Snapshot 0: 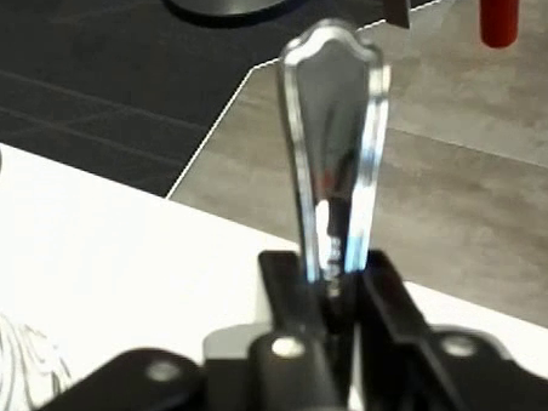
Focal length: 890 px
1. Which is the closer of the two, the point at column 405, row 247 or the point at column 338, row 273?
Looks like the point at column 338, row 273.
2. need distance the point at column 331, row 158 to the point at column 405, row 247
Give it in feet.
It comes to 4 ft.
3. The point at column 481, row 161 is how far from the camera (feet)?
Close to 5 ft.
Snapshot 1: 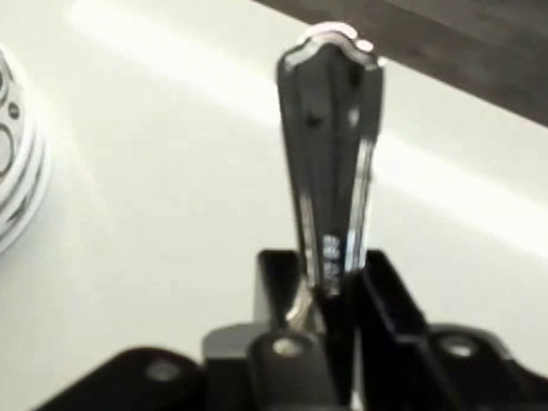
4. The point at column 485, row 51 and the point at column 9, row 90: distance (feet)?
I get 4 ft.
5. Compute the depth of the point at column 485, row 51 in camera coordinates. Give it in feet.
It's about 5 ft away.
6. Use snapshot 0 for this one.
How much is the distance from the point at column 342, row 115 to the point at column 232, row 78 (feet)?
That's roughly 5 ft.
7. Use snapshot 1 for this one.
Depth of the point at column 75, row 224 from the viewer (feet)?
The camera is 1 ft from the point at column 75, row 224.
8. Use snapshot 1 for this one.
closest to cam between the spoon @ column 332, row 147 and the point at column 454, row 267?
The spoon @ column 332, row 147 is in front.
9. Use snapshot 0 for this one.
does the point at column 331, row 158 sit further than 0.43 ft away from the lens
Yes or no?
yes
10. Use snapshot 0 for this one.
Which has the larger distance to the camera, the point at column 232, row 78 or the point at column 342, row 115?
Looks like the point at column 232, row 78.
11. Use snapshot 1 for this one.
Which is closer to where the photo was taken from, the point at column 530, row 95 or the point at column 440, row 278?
The point at column 440, row 278, by the look of it.
